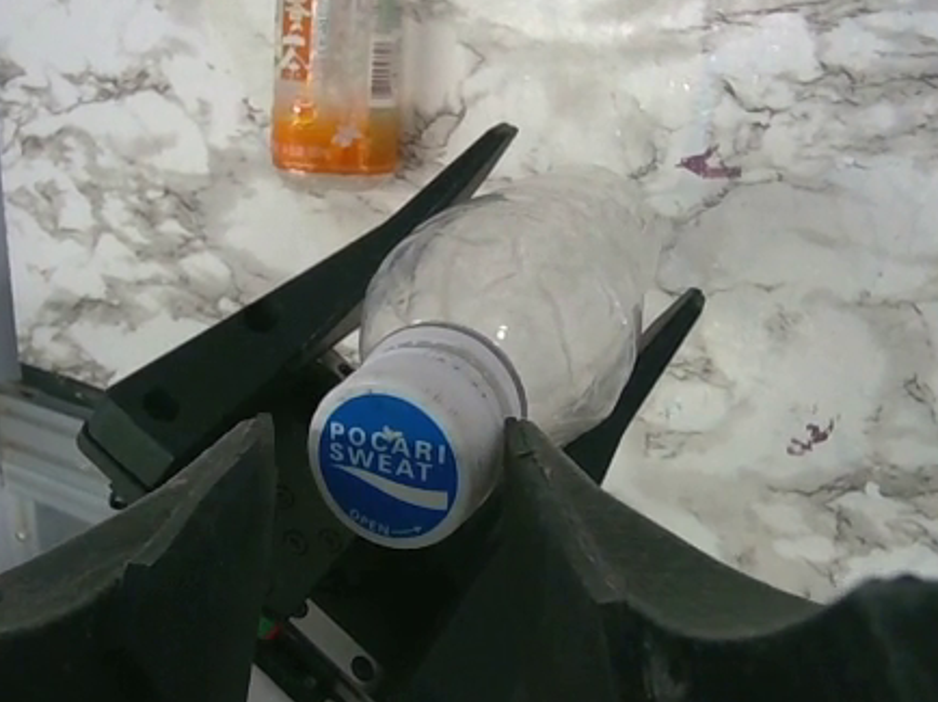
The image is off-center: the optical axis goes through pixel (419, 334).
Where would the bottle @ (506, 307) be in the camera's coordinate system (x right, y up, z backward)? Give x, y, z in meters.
(0.017, 0.005, -0.163)
